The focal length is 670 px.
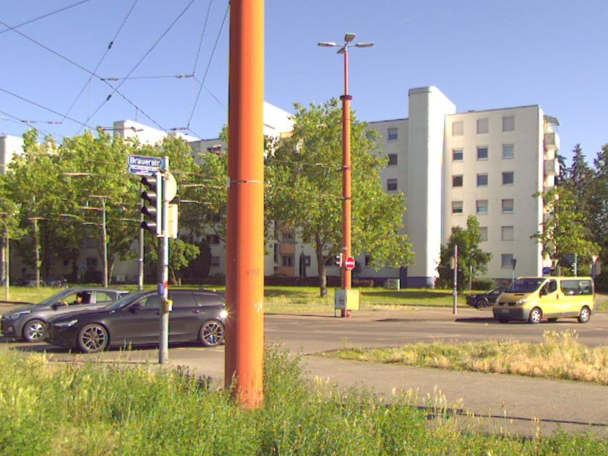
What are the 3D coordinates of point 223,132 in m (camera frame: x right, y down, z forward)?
(-0.91, -1.03, 7.63)

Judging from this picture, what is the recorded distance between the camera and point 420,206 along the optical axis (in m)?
71.3

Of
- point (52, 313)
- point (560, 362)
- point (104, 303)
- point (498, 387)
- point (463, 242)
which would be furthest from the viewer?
point (463, 242)

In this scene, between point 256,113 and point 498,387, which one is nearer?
point 256,113

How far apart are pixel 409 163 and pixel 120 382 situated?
218ft

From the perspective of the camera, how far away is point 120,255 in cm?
7487

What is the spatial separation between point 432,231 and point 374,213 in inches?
716

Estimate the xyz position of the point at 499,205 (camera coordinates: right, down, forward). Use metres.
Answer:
(20.56, -2.20, 72.03)

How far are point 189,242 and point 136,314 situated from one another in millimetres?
60295

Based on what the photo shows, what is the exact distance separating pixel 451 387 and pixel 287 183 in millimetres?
45081

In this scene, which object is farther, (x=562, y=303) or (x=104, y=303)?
(x=562, y=303)

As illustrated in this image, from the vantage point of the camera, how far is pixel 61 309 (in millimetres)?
18306

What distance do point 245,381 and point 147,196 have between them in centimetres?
626

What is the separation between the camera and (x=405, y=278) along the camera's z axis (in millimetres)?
71578

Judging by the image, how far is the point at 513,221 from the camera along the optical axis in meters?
71.2

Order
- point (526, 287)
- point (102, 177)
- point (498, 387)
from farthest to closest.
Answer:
point (102, 177) → point (526, 287) → point (498, 387)

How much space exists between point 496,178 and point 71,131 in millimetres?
43045

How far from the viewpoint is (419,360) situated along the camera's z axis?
12.6 metres

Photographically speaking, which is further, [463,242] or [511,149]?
[511,149]

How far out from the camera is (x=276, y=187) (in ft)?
179

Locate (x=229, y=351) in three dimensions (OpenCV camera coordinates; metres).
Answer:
(-0.85, 1.34, 7.50)

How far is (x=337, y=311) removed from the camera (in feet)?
104

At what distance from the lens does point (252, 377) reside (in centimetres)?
757
